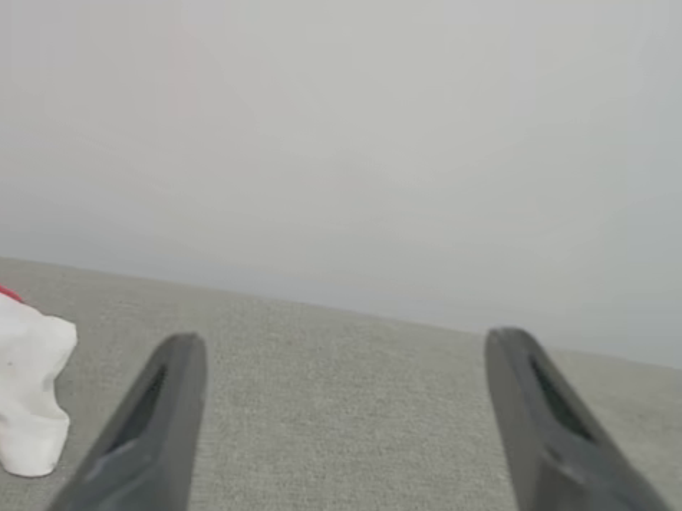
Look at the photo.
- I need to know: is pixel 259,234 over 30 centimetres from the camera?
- Yes.
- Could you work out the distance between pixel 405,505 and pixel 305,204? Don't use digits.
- Thirty-five centimetres.
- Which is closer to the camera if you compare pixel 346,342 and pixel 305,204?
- Pixel 346,342.
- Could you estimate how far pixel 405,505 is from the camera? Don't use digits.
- Thirty-one centimetres.
